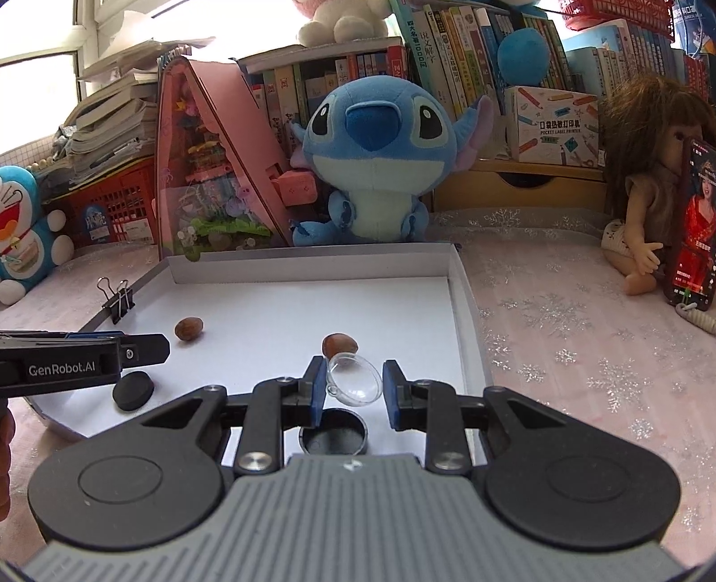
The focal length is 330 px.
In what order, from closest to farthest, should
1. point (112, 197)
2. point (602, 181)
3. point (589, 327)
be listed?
point (589, 327), point (602, 181), point (112, 197)

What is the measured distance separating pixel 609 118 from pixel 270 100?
1.376 ft

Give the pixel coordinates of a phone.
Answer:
[693, 228]

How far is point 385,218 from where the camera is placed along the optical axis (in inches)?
11.66

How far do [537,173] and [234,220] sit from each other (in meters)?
0.354

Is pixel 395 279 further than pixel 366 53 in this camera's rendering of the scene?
No

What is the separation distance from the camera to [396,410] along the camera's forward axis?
97 millimetres

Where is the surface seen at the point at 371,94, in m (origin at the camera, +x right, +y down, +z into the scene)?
(0.014, -0.165, 0.253)

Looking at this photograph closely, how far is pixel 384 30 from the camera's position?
0.365 meters

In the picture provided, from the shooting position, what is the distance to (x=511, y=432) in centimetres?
6.4

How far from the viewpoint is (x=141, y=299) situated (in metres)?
0.283

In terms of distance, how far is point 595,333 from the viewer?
0.663 feet

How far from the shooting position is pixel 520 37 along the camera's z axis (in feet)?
0.911

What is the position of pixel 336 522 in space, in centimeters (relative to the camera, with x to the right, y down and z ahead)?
(-0.3, 3.6, 4.2)

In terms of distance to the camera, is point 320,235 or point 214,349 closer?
point 214,349

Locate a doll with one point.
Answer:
(649, 196)

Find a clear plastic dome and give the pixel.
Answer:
(355, 380)

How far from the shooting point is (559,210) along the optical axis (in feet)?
1.119

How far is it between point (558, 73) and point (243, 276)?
47.6cm

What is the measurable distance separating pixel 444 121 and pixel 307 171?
149mm

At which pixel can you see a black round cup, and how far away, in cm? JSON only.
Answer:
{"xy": [333, 431], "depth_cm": 15.6}
